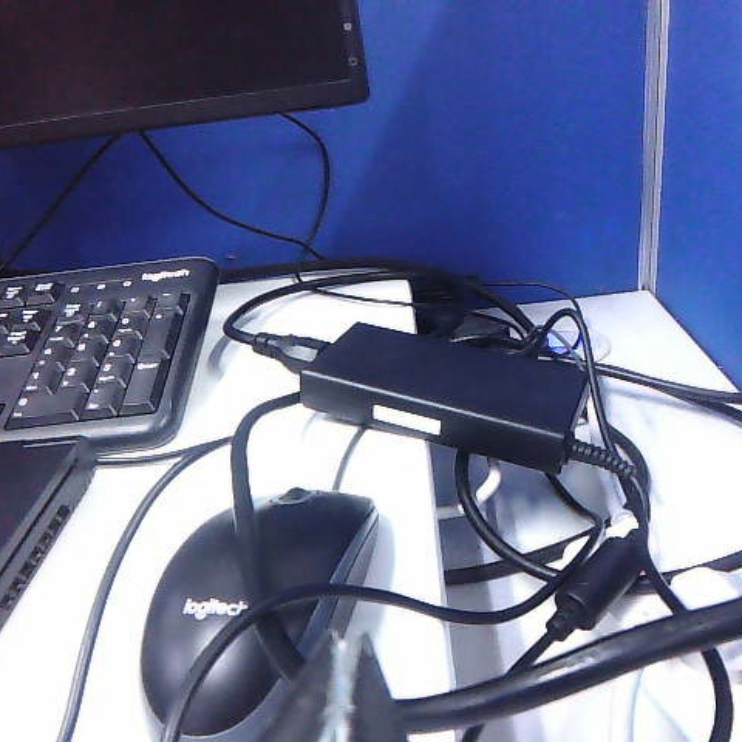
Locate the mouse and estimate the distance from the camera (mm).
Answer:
(x=198, y=568), 218 mm
